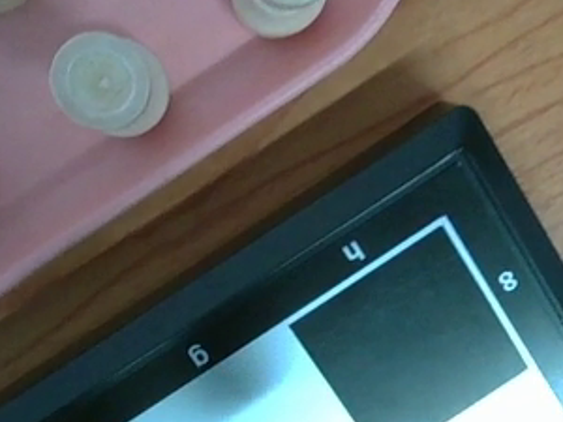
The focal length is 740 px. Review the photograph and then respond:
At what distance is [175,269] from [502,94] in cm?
7.0

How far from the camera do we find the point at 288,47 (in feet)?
0.42

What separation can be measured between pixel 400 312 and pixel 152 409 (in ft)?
0.15

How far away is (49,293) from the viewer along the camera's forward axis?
0.452ft

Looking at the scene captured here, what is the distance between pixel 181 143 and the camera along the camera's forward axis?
12.3 centimetres

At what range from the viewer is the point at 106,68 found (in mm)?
102

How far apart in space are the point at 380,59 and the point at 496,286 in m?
0.05

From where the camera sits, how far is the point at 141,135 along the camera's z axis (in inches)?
5.14

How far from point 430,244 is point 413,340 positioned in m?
0.02

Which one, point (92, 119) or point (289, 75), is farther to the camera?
point (289, 75)

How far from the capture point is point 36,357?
0.14m

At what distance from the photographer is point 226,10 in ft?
0.43

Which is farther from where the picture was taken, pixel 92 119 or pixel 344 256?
pixel 344 256

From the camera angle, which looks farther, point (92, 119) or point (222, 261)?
point (222, 261)

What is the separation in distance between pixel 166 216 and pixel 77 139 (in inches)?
0.83

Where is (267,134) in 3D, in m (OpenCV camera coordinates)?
(-0.003, -0.014, 0.137)

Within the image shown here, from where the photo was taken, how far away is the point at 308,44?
12.5cm

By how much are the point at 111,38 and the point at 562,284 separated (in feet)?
0.29

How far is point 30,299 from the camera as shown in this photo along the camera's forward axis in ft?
0.45

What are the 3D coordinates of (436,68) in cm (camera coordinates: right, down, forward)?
(2.9, -2.7, 13.9)

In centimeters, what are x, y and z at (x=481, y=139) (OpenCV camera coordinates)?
(3.4, -1.2, 12.5)
